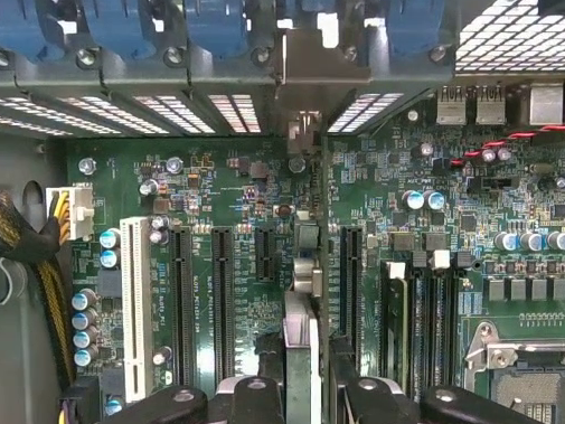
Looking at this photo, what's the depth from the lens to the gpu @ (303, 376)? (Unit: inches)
5.2 in
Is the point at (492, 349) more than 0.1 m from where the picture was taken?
yes
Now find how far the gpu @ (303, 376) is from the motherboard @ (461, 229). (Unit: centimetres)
12.3 cm
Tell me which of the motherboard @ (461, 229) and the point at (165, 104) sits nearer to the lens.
the point at (165, 104)
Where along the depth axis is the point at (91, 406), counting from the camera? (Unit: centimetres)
20.7 cm
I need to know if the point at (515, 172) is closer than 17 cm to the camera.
no
